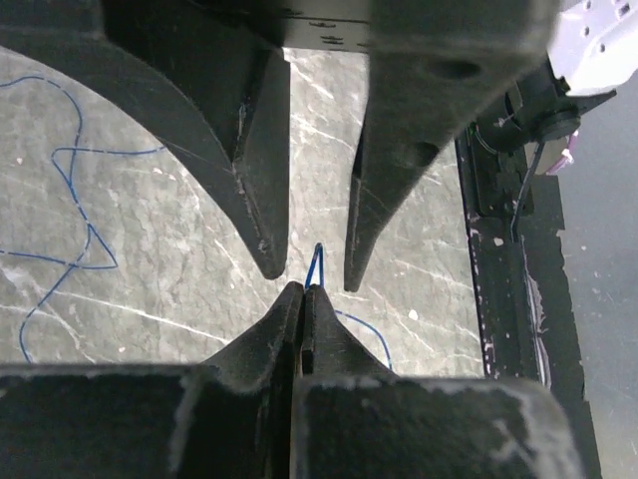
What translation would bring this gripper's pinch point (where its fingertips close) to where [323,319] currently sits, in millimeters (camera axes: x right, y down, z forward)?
(5, 2, -42)

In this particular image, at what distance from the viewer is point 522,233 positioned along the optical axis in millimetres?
477

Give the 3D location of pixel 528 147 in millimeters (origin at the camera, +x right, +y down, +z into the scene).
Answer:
(245, -107, 496)

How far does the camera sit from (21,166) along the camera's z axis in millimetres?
384

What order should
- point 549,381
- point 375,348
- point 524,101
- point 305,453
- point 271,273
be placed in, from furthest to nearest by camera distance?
point 549,381 > point 375,348 > point 524,101 > point 271,273 > point 305,453

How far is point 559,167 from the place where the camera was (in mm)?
500

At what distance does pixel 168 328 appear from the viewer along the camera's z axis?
0.384 metres

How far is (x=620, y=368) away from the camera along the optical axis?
0.473 m

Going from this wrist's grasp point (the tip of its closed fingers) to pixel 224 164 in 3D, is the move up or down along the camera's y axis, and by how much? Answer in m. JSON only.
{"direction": "up", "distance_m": 0.036}

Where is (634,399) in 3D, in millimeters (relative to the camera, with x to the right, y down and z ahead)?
(352, 179, 469)

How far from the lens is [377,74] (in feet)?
0.206

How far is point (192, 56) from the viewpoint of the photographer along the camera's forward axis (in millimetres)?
79

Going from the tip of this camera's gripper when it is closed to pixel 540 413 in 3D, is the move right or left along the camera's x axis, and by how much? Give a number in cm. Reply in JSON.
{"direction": "right", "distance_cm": 2.1}

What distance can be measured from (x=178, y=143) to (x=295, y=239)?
329 mm

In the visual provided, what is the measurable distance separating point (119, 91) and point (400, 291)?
387 millimetres

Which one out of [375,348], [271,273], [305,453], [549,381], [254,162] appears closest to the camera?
[305,453]

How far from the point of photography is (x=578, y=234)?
19.53 inches

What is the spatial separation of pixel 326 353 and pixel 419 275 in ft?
1.223

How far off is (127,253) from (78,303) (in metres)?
0.058

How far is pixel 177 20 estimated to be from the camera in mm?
73

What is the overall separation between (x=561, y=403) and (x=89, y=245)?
496mm

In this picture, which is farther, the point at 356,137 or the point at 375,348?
the point at 356,137

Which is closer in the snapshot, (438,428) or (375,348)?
(438,428)

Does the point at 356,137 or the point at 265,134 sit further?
the point at 356,137

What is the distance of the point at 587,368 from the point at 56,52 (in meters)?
0.548

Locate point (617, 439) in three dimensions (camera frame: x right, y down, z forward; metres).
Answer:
(0.323, 0.216, 0.455)

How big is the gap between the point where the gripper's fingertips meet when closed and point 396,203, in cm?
5.6
